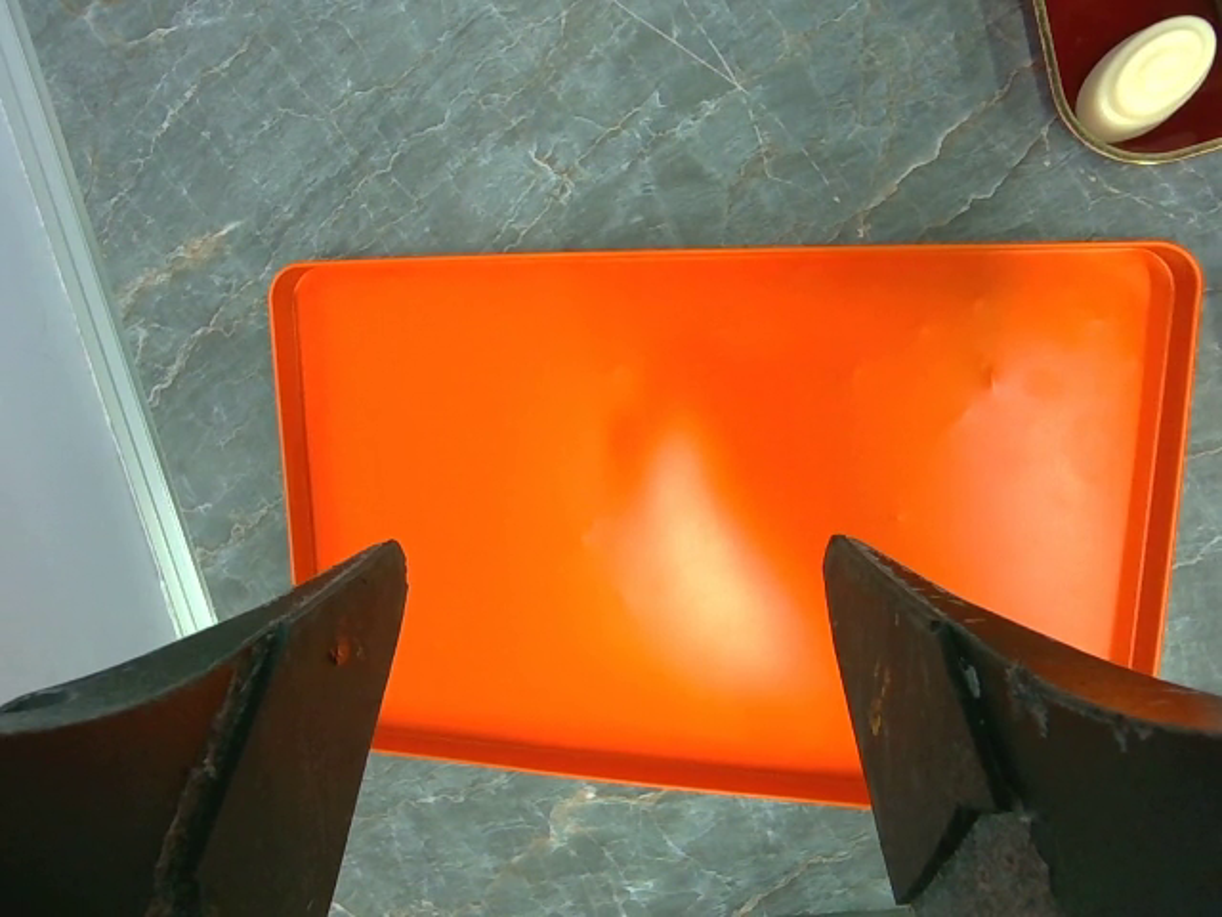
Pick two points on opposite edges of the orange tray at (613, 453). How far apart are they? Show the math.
True size ≈ 33.1 cm
Edge pixels: (291, 536), (1173, 519)
Apparent size = √((1173 - 291)² + (536 - 519)²) = 882 px
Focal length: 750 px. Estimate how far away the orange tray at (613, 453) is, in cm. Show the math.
Distance from the camera = focal length × true size / apparent size = 750 × 33.1 / 882 = 28.1 cm
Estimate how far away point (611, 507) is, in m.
0.29
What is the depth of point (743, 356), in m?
0.27
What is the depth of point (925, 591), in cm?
11.1
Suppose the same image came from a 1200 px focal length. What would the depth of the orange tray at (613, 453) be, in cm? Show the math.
Distance from the camera = focal length × true size / apparent size = 1200 × 33.1 / 882 = 45.0 cm
